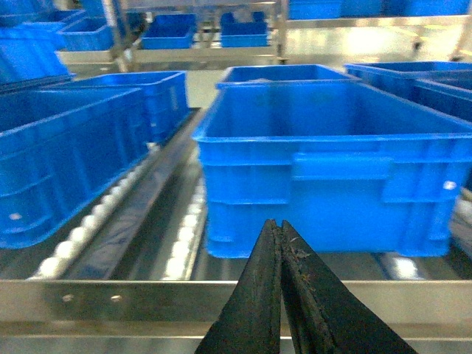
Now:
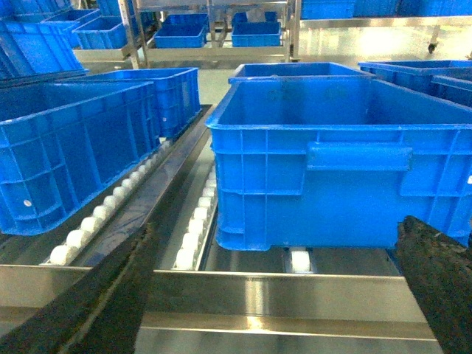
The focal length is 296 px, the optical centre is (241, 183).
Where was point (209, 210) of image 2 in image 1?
[199, 217]
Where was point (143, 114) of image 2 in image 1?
[131, 121]
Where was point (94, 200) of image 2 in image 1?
[83, 209]
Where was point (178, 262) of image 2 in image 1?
[169, 271]
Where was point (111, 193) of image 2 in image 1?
[101, 202]
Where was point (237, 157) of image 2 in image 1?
[224, 168]
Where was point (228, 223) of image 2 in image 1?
[217, 232]
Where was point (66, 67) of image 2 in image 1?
[51, 72]
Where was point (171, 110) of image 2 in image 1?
[159, 116]
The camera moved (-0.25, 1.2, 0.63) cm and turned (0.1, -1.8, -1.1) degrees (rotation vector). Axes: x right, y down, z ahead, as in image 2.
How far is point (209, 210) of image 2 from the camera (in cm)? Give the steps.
In image 1: (199, 217)
Lens distortion: small
Corrected for the turn = (199, 217) rotated by (-0.1, 1.8, 1.1) degrees = (208, 217)
Disparity in y = 217 - 210 = 7 px, too small to triangulate
Estimated depth ~ 50.0 cm
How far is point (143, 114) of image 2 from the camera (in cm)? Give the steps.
In image 1: (131, 121)
Lens distortion: small
Corrected for the turn = (131, 121) rotated by (-0.1, 1.8, 1.1) degrees = (143, 120)
Disparity in y = 120 - 114 = 6 px, too small to triangulate
Estimated depth ~ 67.6 cm
